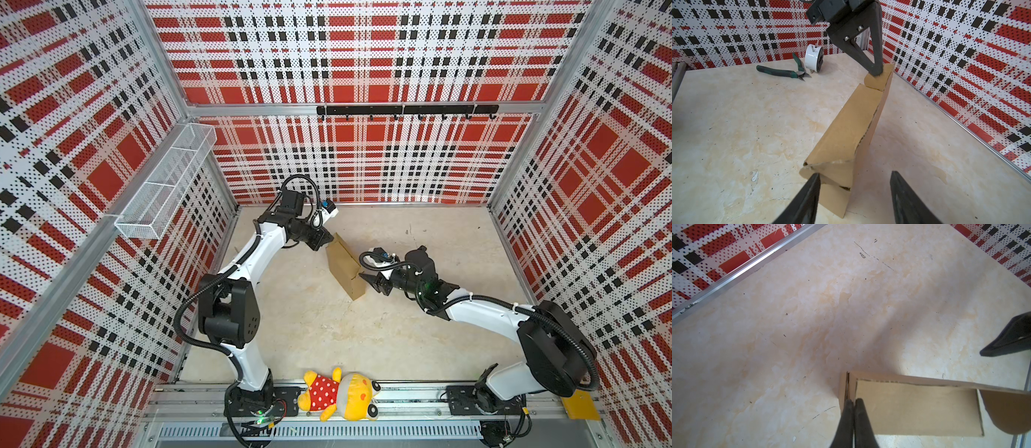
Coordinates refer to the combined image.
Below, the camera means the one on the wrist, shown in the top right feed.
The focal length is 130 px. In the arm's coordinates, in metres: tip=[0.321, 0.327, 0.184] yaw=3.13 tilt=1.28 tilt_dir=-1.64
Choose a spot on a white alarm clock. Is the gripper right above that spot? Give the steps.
White alarm clock: at (813, 57)
Where the gripper would land: (837, 215)
Gap right in the picture ≈ -0.116 m
Gap up in the picture ≈ 0.393 m
Picture right, in the arm's axes = (cos(yaw), sin(yaw)) = (cos(3.13), sin(3.13)) = (-1.000, 0.012)
Picture up, in the arm's axes = (-sin(yaw), cos(yaw)) = (-0.012, -1.000)
Move = gap right * picture right + gap up * picture up = -0.116 * (-1.000, 0.012) + 0.393 * (-0.012, -1.000) = (0.111, -0.394) m
Target = tip + move = (0.321, 0.327) + (0.111, -0.394) = (0.432, -0.067) m
Distance to move = sqrt(0.111^2 + (-0.394)^2) = 0.409 m
Lined up (within 0.02 m)? 0.409 >= 0.02, so no
